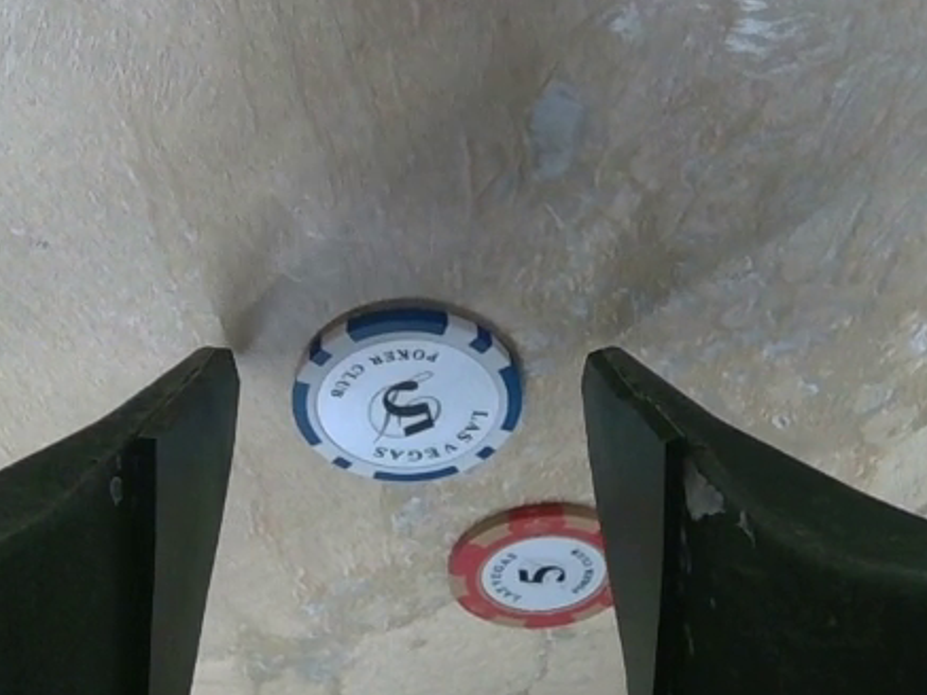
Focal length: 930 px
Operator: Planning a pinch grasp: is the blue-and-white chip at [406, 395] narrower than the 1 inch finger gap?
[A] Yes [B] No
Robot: [B] No
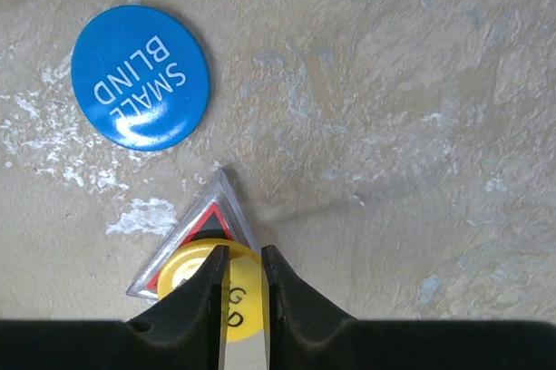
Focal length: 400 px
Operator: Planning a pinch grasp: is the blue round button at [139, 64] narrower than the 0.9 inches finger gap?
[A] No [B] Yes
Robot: [A] No
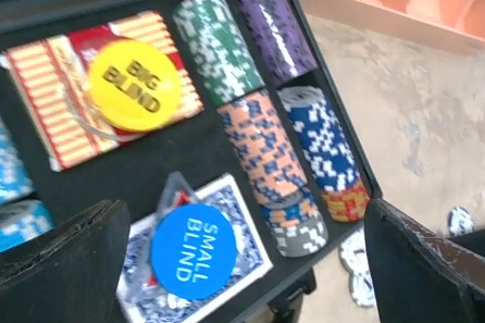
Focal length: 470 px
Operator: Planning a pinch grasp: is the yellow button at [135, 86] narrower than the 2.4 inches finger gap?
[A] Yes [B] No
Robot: [A] Yes
